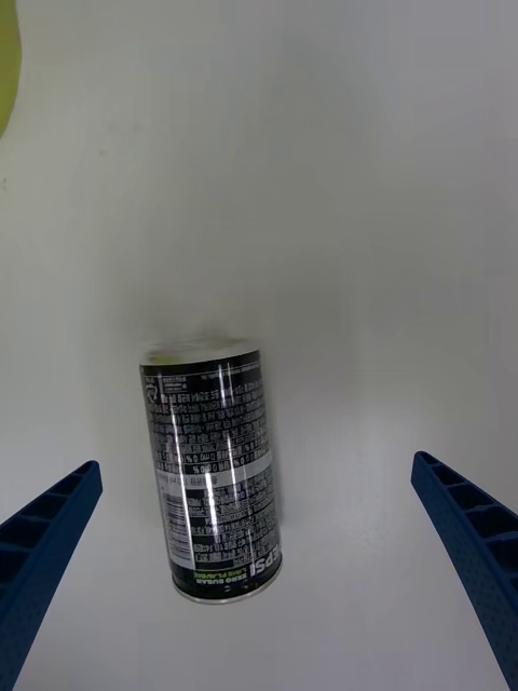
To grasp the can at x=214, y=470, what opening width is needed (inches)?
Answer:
Approximately 2.0 inches
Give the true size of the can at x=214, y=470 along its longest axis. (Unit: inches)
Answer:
Approximately 4.7 inches
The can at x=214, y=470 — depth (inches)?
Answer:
Approximately 6.5 inches
